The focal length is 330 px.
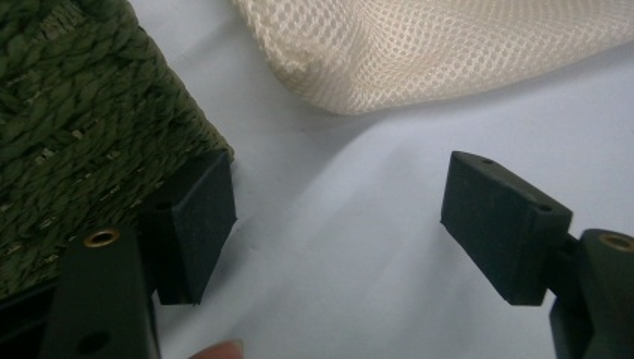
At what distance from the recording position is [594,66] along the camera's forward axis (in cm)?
14.9

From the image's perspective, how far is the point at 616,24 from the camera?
13.4cm

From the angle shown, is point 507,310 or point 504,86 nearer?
point 507,310

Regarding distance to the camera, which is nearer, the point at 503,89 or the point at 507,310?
the point at 507,310

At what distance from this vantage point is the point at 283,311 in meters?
0.113

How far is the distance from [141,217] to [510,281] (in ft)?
0.283

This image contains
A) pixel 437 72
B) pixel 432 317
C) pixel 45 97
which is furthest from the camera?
pixel 437 72

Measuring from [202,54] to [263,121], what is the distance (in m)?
0.049

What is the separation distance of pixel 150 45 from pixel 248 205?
0.231 ft

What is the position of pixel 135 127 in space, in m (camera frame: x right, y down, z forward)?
(-0.046, -0.013, 0.081)

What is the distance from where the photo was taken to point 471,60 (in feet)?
0.440

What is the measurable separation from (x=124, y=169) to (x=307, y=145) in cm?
6.9

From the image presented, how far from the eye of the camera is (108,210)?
94 millimetres

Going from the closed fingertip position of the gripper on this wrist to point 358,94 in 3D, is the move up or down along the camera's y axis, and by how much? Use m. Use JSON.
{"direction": "up", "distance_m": 0.037}

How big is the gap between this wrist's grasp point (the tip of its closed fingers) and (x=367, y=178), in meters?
0.021

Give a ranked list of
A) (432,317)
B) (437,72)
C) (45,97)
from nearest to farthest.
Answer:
(45,97)
(432,317)
(437,72)

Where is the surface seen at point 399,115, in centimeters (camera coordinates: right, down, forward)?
(3.6, -2.8, 14.0)

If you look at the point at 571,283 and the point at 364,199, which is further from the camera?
the point at 364,199

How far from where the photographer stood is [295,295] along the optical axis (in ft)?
0.377

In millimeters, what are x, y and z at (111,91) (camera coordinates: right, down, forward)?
(-44, -19, 69)

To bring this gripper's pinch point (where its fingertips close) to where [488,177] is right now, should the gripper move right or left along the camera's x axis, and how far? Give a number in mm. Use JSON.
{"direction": "right", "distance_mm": 35}

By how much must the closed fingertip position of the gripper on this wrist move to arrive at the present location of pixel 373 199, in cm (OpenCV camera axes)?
(1.2, 0.6, 1.6)

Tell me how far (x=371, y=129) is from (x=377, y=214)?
0.122 feet

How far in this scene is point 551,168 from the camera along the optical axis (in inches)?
5.15

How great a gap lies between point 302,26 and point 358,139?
5.0 centimetres

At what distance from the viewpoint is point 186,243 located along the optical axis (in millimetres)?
73

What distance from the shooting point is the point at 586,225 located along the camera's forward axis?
0.401 feet
